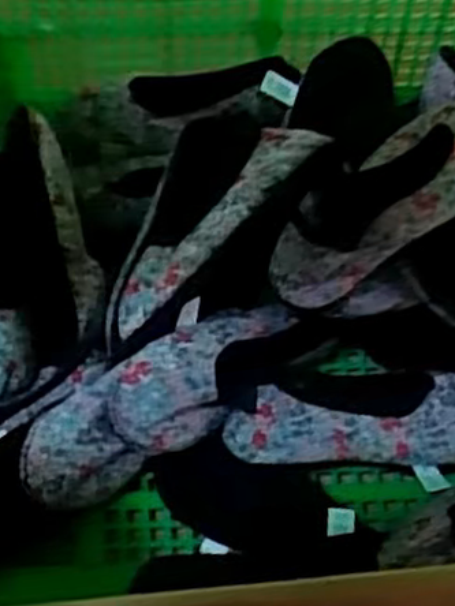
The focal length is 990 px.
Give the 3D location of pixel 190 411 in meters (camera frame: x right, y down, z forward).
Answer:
(-0.027, 0.081, 0.730)

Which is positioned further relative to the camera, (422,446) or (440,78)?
(440,78)

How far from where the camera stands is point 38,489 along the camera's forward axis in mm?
709

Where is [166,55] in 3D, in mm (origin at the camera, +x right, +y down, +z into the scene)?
(-56, -226, 940)

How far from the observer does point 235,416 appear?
741 mm

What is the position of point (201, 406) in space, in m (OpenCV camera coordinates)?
(-0.019, 0.076, 0.728)

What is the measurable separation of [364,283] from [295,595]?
32.8cm

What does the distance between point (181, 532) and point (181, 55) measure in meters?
0.44

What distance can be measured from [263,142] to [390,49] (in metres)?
0.21

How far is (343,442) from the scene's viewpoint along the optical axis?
75.9 centimetres

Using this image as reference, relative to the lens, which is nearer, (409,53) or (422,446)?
(422,446)

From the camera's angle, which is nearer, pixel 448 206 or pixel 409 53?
pixel 448 206

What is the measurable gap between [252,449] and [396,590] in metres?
0.27

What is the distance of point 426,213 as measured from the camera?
28.85 inches

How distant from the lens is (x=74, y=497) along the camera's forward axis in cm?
72.0

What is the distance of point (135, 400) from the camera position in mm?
705

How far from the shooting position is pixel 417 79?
3.236 ft

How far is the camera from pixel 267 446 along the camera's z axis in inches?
29.19

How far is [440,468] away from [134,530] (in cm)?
25.1

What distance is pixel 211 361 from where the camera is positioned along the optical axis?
734 millimetres

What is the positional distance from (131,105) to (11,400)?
311 mm
